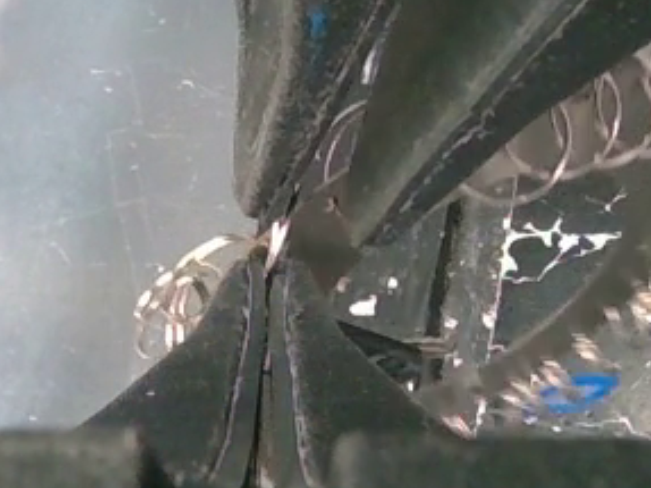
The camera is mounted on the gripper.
**Question:** Pixel 527,76 nearer to the lens than pixel 291,271? Return a boolean.
**Answer:** True

**Question:** Distance of pixel 570,3 from the lens? (in meters) Reply in plain English.
**Answer:** The camera's distance to pixel 570,3 comes out to 0.093 metres.

**Question:** If I'm looking through this camera, how far away is pixel 28,69? (in meters) Reply in plain English.
**Answer:** From where the picture was taken, pixel 28,69 is about 0.710 metres away.

**Question:** closest to cam between pixel 468,216 and pixel 268,144? Reply in plain English.
**Answer:** In the depth comparison of pixel 468,216 and pixel 268,144, the closer one is pixel 268,144.

